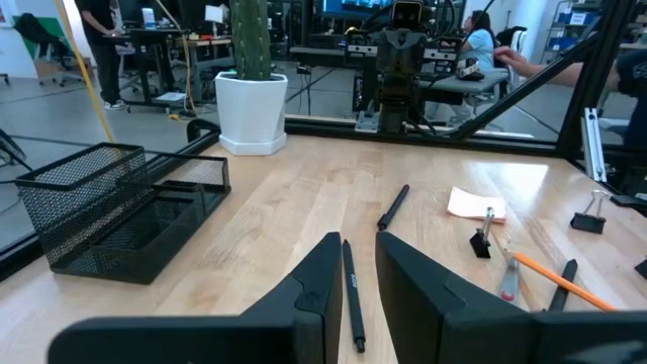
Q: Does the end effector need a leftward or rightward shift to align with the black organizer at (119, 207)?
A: left
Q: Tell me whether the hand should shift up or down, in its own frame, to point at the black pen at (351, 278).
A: down
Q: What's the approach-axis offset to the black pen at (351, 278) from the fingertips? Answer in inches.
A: 6.9 in
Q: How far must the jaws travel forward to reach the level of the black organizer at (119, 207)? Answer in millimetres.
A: 225 mm
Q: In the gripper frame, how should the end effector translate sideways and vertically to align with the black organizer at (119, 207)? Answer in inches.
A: left: 9.2 in, then down: 3.4 in
